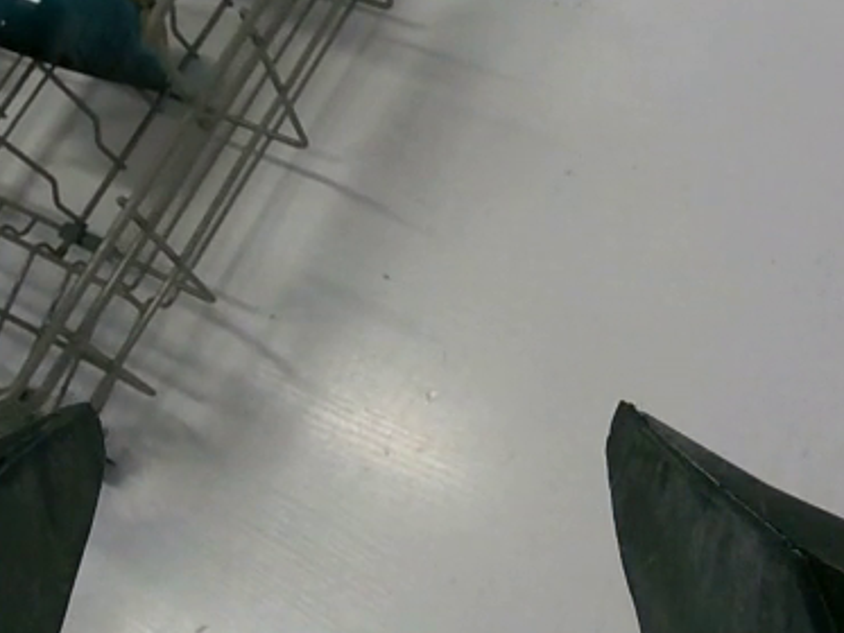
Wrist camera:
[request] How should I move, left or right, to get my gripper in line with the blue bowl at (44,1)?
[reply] left
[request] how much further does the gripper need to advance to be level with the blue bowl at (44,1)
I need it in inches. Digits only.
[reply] 14
